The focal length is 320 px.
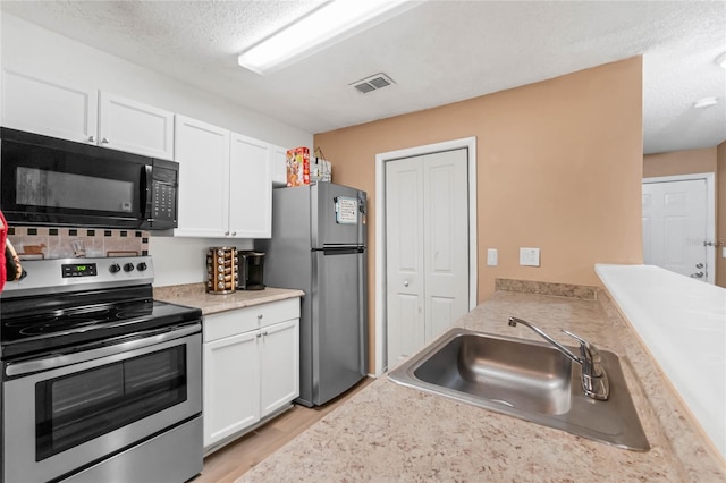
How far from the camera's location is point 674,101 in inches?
101

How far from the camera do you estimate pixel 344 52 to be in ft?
6.26

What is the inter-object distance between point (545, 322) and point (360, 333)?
1697 millimetres

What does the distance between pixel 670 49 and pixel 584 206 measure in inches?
38.0

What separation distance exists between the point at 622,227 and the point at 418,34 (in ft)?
5.55

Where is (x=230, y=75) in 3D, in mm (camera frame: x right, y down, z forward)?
(-892, -1122, 2193)

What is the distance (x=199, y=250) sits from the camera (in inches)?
96.3

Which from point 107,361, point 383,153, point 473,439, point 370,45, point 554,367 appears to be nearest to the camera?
point 473,439

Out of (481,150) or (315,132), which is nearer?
(481,150)

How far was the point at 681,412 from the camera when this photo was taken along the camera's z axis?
0.54m

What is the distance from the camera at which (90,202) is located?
5.24ft

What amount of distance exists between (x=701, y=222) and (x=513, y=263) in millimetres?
2889

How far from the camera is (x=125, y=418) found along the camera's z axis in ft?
4.74

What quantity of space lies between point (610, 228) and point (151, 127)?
9.39ft

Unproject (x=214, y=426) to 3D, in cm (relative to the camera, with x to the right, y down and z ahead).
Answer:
(-84, 105, 185)

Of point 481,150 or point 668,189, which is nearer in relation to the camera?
point 481,150

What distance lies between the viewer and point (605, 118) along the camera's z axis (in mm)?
2061

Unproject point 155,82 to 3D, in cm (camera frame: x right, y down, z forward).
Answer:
(-139, -107, 219)

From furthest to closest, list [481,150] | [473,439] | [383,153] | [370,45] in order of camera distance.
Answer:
[383,153] > [481,150] > [370,45] > [473,439]

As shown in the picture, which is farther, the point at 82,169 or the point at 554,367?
the point at 82,169

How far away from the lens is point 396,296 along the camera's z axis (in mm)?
2955

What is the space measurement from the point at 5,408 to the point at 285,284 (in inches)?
62.3

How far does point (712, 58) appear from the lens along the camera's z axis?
194cm
